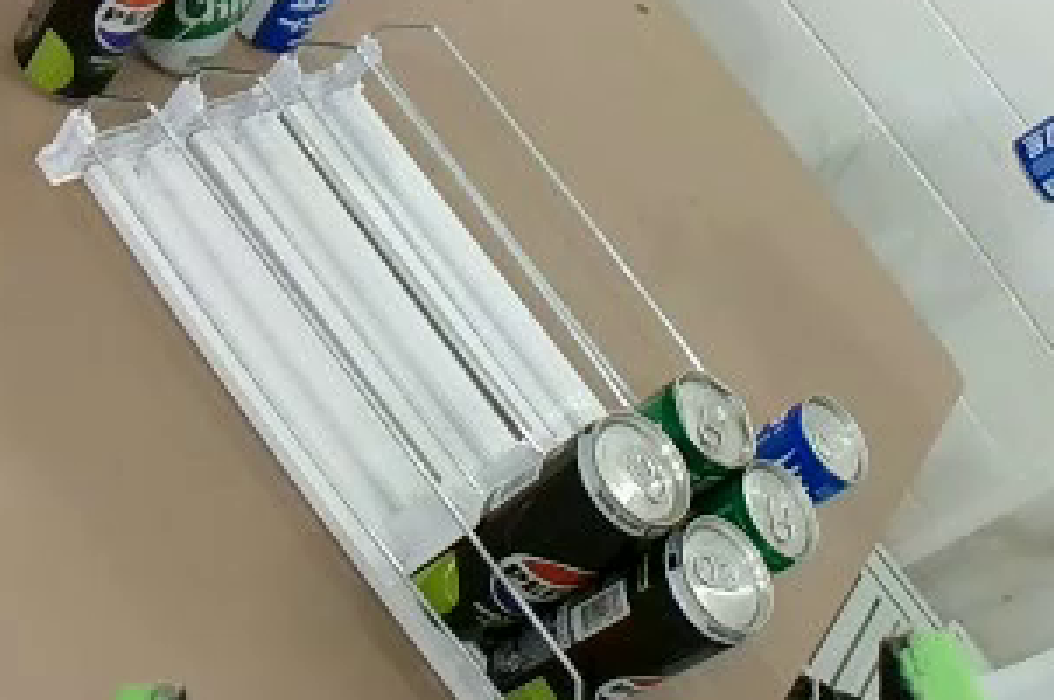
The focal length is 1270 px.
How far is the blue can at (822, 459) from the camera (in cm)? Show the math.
Actual size ~ 4.7 cm
Endpoints: (788, 414), (843, 487)
Size in pixels = sqrt((843 - 788)**2 + (487 - 414)**2) = 91 px
Distance = focal length * actual size / size in pixels = 1270 * 4.7 / 91 = 65.6 cm
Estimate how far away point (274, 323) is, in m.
0.621
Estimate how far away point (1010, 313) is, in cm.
207.2
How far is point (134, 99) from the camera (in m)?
0.645
